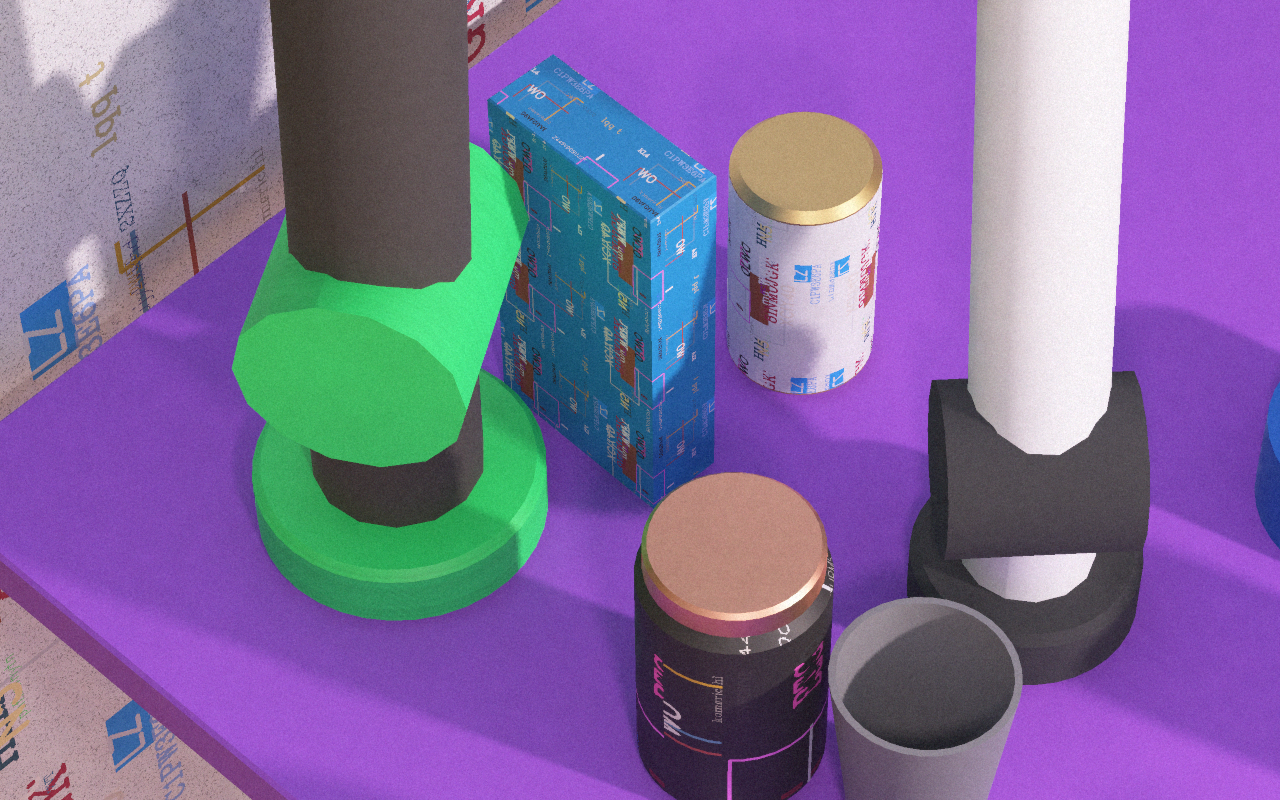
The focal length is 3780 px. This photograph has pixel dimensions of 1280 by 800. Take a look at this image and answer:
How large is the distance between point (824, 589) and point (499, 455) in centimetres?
20.9

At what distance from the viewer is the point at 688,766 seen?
1.530 m

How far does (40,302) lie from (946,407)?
17.40 inches

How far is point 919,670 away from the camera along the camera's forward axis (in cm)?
152.5

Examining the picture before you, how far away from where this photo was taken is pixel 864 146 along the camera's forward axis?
1.626m

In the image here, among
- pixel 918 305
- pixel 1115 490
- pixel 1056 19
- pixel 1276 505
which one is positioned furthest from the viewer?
pixel 918 305

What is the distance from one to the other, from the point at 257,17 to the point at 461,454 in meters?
0.258

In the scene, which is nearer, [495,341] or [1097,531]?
[1097,531]

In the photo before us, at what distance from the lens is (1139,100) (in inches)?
71.24

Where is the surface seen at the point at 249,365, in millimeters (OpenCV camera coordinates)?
(-157, -14, 1516)

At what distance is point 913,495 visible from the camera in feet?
5.445

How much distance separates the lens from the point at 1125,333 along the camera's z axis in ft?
5.634

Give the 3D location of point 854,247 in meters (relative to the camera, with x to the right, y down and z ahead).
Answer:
(0.092, -0.066, 1.625)

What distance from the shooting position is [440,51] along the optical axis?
1401mm

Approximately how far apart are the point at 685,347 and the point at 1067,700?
21.9cm

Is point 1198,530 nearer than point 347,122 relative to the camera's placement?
No

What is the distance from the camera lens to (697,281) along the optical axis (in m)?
1.566

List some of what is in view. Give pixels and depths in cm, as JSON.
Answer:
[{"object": "can", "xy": [802, 251], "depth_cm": 161.6}, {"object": "jar", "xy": [732, 639], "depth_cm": 146.1}]
